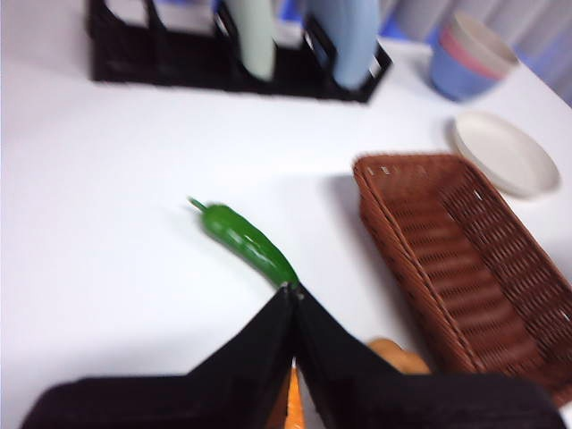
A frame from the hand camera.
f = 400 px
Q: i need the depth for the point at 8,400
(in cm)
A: The depth is 26.2 cm.
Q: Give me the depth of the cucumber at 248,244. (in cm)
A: I'd estimate 36.9 cm.
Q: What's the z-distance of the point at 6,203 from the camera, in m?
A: Close to 0.345 m.
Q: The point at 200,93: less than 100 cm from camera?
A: yes
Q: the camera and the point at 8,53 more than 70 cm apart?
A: no
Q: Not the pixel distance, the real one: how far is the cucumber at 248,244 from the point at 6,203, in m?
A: About 0.207 m.
